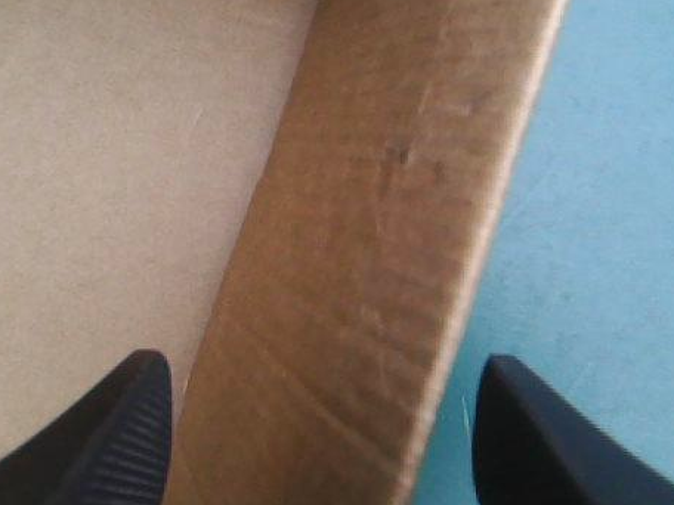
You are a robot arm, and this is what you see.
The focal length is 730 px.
Query: How much left-right adjustment before the fingers are lined up with the box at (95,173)?
Result: Just about 6.7 cm left.
Query: remaining gripper advance to the box?
Result: The box: 10.5 cm.
